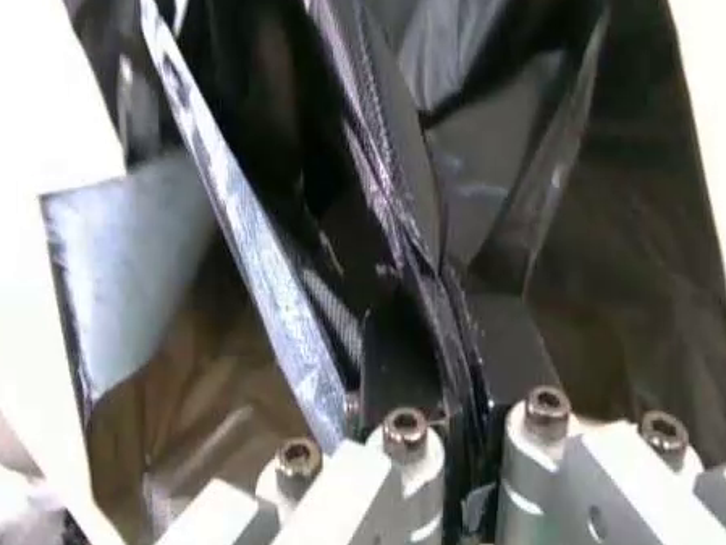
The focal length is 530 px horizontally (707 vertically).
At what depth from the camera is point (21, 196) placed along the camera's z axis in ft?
1.68

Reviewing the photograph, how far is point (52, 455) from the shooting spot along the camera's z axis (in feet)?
2.25

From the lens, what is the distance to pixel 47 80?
451mm

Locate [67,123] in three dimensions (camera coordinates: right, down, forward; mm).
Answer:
(-260, -98, 464)

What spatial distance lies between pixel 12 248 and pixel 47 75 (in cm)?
17.3

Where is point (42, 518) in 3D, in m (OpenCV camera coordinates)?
(-0.720, 0.415, 1.180)

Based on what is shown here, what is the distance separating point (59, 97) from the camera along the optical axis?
1.495ft

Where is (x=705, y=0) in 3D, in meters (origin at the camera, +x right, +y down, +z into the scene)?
(0.213, -0.126, 0.319)

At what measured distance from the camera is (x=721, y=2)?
31.8cm

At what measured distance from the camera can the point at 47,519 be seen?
116.4 centimetres

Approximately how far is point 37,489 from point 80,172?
2.774ft

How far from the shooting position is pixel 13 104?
470 millimetres

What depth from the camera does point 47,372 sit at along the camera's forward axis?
0.62 meters

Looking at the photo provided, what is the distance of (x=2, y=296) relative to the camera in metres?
0.58
